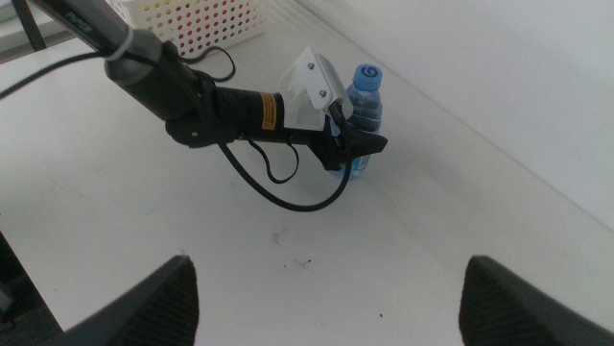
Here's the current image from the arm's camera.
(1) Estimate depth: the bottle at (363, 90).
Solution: 472 millimeters or so.
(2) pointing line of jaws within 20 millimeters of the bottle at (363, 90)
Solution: No.
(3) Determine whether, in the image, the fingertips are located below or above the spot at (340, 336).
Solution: The fingertips appear above the spot at (340, 336) in the image.
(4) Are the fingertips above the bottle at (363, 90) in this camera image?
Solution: No.
